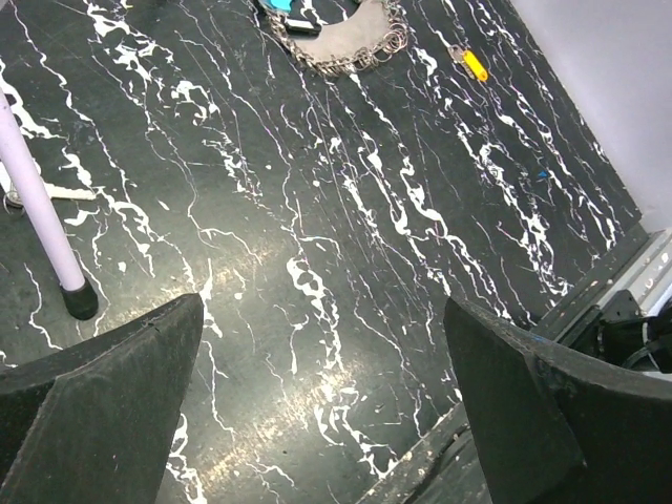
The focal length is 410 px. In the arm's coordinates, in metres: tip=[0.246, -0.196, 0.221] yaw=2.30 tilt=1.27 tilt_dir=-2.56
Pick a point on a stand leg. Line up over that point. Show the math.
Stand leg: pixel (43, 210)
Spot straight below the gripper: (215, 362)
Gap right in the image ~ -0.118 m
Gap up in the image ~ 0.068 m
Image right, in the arm's axes = (cos(yaw), sin(yaw)) = (cos(2.30), sin(2.30)) = (-0.666, 0.746)
Image up, in the arm's axes = (-sin(yaw), cos(yaw)) = (-0.746, -0.666)
Move = gap right * image right + gap up * image up = -0.118 * (-0.666, 0.746) + 0.068 * (-0.746, -0.666) = (0.028, -0.133) m
Target = tip + move = (0.246, -0.196) + (0.028, -0.133) = (0.274, -0.329) m
Distance to move = sqrt(0.028**2 + (-0.133)**2) = 0.136 m
Lined up already (within 0.02 m)? 0.136 >= 0.02, so no
